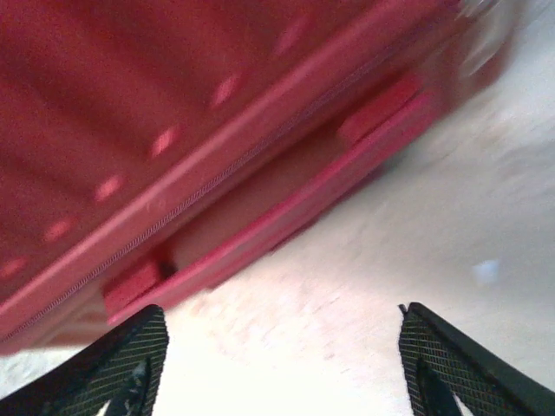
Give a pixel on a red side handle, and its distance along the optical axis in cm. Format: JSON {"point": [286, 217], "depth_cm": 19.1}
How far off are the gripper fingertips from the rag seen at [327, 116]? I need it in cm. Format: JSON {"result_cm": null}
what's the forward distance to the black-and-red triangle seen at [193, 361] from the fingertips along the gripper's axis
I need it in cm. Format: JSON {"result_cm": null}
